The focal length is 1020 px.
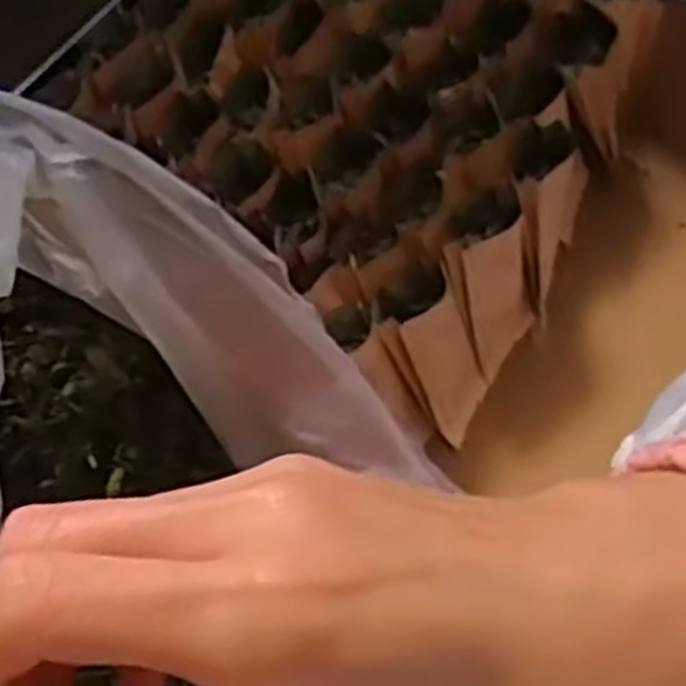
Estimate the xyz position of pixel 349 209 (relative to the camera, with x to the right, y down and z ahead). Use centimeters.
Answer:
(0.2, -6.5, 52.8)

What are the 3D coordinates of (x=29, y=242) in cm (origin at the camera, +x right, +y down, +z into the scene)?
(-8.0, -2.5, 25.9)

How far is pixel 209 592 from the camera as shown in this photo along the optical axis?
0.544 ft

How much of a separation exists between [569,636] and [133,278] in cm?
12.7

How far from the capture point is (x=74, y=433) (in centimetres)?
27.1

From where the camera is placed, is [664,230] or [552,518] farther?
[664,230]

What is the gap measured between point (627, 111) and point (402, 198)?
0.528ft

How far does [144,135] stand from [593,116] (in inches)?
9.88

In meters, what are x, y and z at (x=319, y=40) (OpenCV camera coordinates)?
(-0.014, -0.160, 0.575)

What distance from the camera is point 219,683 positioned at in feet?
0.541

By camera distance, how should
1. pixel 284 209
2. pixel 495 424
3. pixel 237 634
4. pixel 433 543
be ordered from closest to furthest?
pixel 237 634 → pixel 433 543 → pixel 284 209 → pixel 495 424

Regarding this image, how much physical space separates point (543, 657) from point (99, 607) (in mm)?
84

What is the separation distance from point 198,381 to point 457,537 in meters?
0.082

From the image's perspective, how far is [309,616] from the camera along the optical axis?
0.169m

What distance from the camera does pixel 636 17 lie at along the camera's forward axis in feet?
1.869

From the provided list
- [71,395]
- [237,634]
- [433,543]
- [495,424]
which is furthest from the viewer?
[495,424]

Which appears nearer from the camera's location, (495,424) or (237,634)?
(237,634)

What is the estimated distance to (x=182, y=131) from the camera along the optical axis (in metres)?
0.544

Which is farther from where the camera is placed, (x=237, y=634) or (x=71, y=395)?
(x=71, y=395)

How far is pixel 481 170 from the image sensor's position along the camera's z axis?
0.532 m

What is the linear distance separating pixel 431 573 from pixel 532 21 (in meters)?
0.441

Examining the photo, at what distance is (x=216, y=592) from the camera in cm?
16.6

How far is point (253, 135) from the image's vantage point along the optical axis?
1.754 ft
